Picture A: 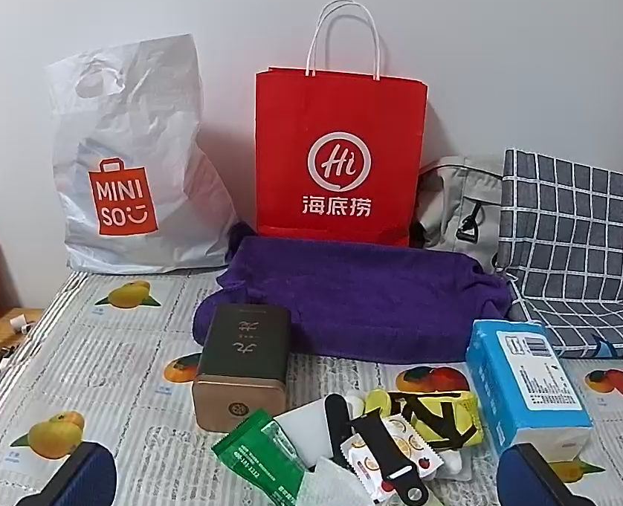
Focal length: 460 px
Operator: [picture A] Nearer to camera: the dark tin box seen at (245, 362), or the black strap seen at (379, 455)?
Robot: the black strap
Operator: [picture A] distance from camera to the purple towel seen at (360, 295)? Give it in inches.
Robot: 23.8 inches
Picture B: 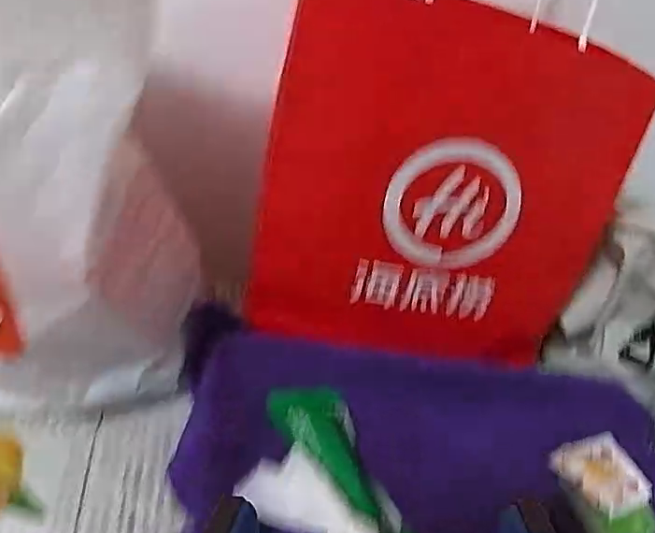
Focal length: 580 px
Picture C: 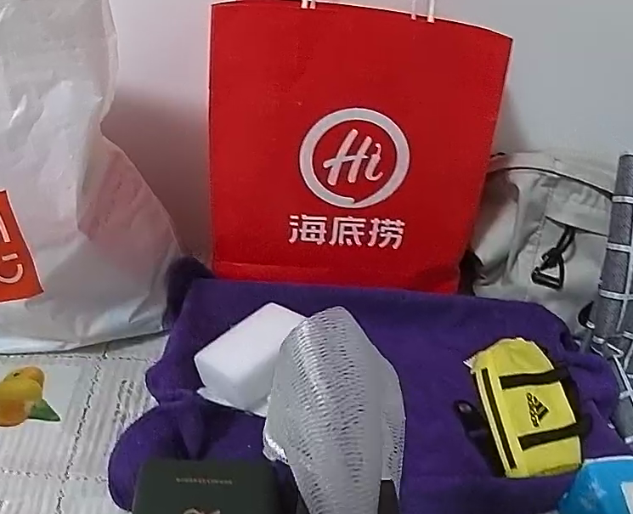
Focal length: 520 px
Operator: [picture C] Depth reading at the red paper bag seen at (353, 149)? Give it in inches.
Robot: 15.9 inches
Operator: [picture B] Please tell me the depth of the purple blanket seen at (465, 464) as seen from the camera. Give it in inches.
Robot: 14.6 inches
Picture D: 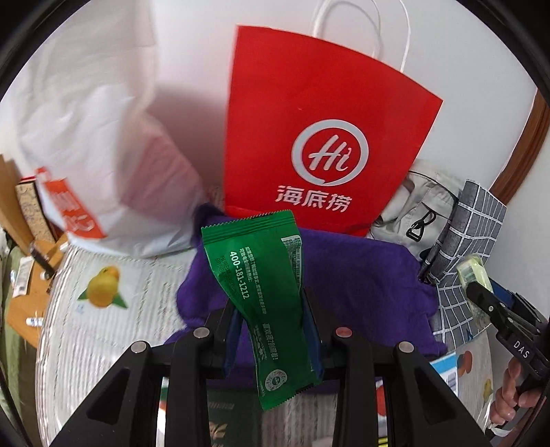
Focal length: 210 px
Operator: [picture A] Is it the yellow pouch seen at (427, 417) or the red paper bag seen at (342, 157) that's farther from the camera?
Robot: the red paper bag
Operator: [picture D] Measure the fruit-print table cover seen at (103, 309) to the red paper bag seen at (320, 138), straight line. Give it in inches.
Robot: 13.1 inches
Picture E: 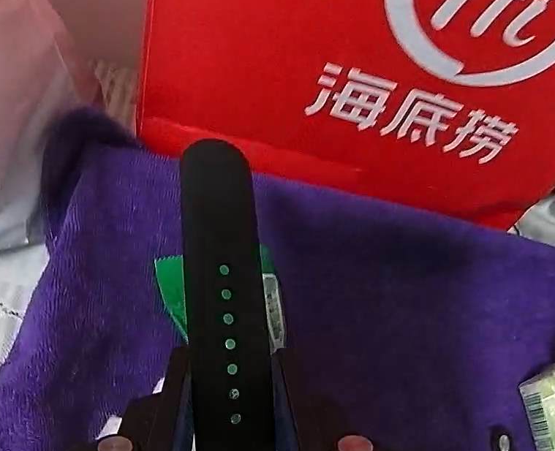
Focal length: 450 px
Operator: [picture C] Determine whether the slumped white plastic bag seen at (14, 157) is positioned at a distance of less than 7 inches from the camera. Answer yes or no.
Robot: no
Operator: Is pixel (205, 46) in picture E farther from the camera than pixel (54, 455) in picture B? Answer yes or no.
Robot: no
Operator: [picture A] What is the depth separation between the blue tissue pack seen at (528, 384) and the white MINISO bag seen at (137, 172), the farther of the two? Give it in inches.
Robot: 5.4 inches
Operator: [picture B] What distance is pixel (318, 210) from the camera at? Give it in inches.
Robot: 13.5 inches
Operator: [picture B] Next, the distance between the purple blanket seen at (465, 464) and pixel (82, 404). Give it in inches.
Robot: 10.2 inches
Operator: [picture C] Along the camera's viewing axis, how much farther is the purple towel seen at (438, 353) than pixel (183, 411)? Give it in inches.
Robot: 4.9 inches
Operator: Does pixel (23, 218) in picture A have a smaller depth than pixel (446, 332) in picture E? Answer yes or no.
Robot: no
